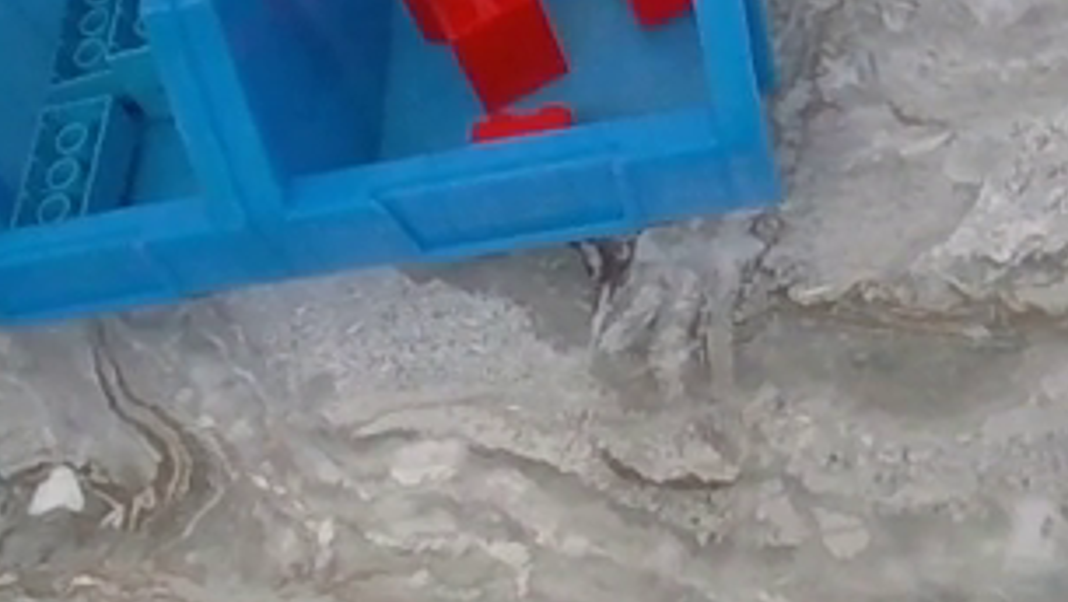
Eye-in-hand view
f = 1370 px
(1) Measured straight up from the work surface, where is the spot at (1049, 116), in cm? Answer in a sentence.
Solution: It's 0.0 cm up.
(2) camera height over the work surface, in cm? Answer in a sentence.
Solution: The camera is at 34.5 cm.
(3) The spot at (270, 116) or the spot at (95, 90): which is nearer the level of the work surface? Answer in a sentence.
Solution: The spot at (95, 90) is lower.
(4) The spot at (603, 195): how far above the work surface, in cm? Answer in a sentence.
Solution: Its height is 3.9 cm.
